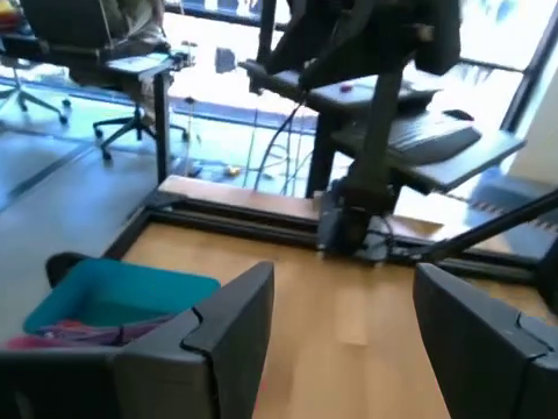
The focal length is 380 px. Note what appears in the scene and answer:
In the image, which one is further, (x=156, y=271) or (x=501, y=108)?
(x=501, y=108)

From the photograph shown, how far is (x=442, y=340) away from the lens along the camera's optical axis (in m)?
0.084

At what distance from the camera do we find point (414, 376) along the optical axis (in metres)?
0.474

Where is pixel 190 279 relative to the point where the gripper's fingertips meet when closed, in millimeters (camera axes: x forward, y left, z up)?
(390, 133, -71)

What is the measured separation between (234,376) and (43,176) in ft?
9.048

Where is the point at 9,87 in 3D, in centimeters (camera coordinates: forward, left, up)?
(328.9, 222.4, 100.8)

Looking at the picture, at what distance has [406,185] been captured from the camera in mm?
888

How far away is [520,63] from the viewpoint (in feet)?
9.802

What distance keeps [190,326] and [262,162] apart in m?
2.740

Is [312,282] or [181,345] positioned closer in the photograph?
[181,345]

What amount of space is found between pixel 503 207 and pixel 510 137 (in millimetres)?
1774

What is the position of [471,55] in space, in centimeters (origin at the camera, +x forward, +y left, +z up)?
(305.5, -162.8, 130.3)

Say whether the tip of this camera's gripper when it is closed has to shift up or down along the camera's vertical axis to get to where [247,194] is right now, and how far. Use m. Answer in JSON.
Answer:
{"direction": "up", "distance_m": 0.050}

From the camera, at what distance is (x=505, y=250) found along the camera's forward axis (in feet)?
2.360

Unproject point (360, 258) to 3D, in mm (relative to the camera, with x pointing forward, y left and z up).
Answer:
(657, -146, -88)

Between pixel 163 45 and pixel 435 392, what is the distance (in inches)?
86.88

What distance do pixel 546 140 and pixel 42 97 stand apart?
13.899 ft

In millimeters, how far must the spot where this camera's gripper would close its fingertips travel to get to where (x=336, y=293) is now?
500

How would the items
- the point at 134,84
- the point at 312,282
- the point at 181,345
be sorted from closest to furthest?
the point at 181,345
the point at 312,282
the point at 134,84

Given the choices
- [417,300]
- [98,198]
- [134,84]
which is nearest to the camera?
[417,300]

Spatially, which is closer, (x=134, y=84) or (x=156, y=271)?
(x=156, y=271)

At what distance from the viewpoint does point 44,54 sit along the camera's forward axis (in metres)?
1.729

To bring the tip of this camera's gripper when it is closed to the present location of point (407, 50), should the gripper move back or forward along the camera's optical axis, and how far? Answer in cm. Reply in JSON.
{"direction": "forward", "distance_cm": 16.7}

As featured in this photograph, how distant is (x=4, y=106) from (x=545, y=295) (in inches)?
149.38

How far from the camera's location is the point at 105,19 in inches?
70.79

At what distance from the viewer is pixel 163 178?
236.3 cm

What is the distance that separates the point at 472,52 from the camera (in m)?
3.043
